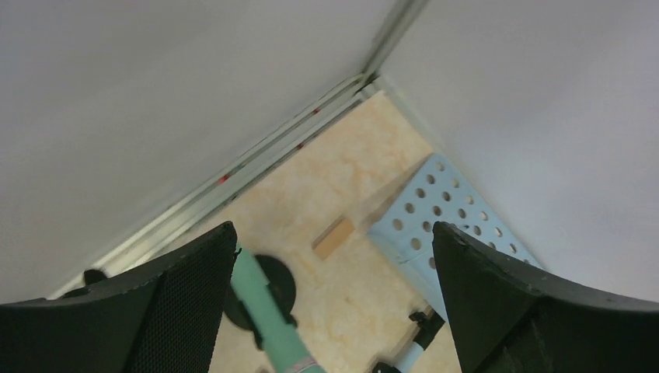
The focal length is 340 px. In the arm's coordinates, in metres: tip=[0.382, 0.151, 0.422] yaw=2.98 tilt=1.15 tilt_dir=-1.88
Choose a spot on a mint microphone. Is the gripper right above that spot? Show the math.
Mint microphone: at (265, 311)
Where the gripper would land: (258, 261)
Offset right in the image ~ -0.008 m, after correcting for the viewing angle (in raw pixels, the point is right of the landing spot)
Offset up in the image ~ -0.053 m
Image right, in the arm's axes = (cos(yaw), sin(yaw)) = (cos(2.98), sin(2.98)) = (-0.987, 0.161)
Image up, in the arm's axes = (-sin(yaw), cos(yaw)) = (-0.161, -0.987)
Move = offset right * image right + offset up * image up = -0.008 * (-0.987, 0.161) + (-0.053) * (-0.161, -0.987) = (0.016, 0.051) m
Target = tip + move = (0.382, 0.151) + (0.016, 0.051) = (0.398, 0.202) m
Length of the move = sqrt(0.016**2 + 0.051**2) = 0.053 m
Lined up (within 0.02 m)? 0.053 >= 0.02, so no
